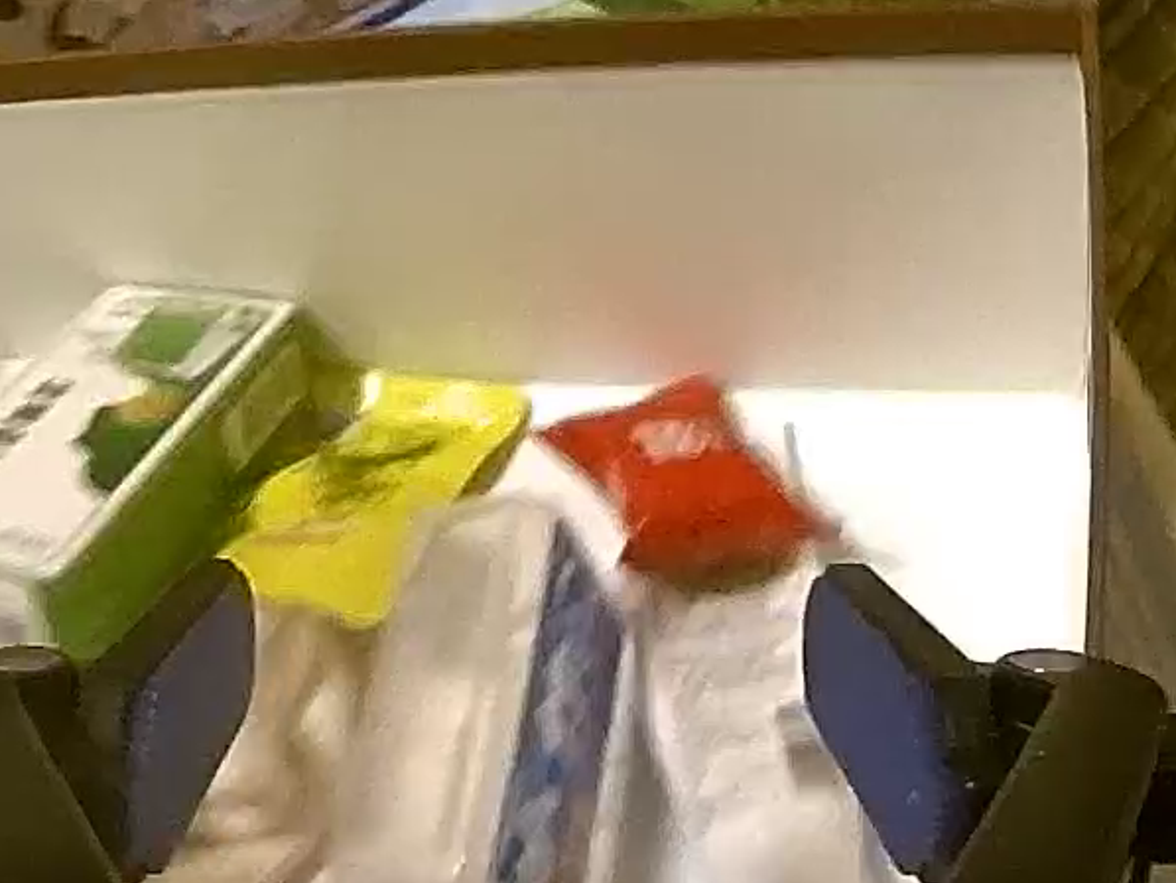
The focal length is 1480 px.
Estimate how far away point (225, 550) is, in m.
0.313
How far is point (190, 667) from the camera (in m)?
0.116
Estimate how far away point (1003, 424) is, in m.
0.327
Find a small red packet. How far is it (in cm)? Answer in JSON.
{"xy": [702, 499], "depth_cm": 30.2}
